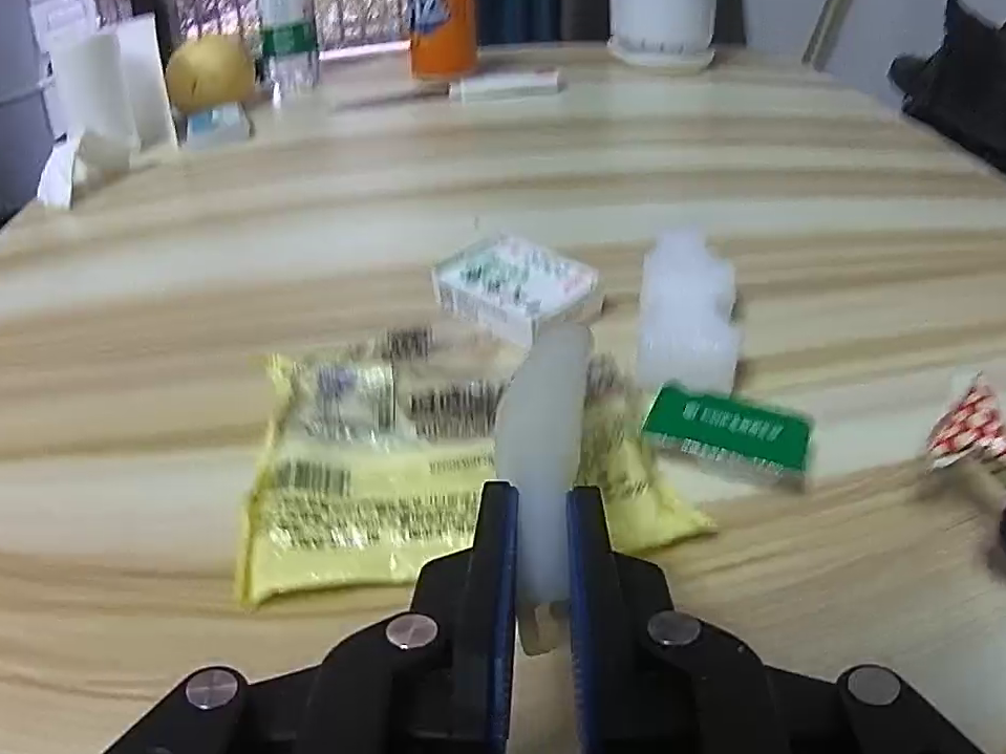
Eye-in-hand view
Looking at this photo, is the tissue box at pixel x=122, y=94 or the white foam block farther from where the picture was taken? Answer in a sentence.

The tissue box lies farther out.

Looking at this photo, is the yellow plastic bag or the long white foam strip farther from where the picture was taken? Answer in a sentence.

The yellow plastic bag lies farther out.

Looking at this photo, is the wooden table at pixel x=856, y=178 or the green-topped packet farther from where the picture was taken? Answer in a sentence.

The wooden table lies farther out.

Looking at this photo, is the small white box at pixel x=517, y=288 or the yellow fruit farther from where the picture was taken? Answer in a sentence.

The yellow fruit lies farther out.

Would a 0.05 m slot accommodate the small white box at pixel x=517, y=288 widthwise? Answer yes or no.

no

